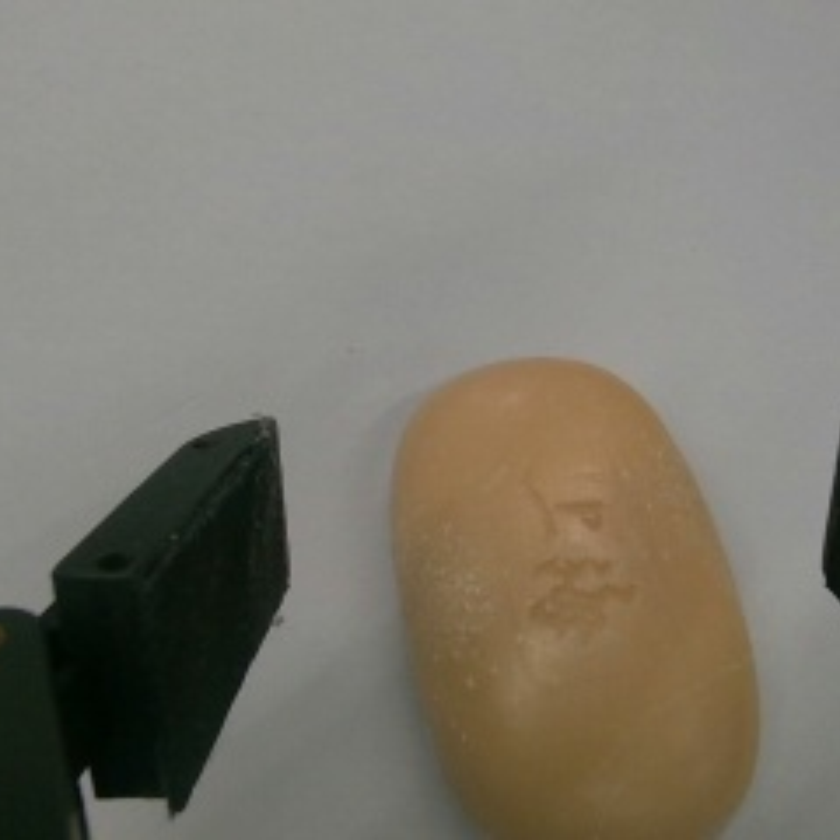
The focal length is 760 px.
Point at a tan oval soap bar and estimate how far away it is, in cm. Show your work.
Pixel: (565, 586)
Edge pixels: (411, 638), (731, 574)
Span in pixels = sqrt((731 - 411)**2 + (638 - 574)**2) = 326 px
True span ~ 5.4 cm
Distance = focal length * true span / span in pixels = 760 * 5.4 / 326 = 12.6 cm
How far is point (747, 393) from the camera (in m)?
0.169
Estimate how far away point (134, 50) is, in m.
0.236
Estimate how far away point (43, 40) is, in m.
0.239
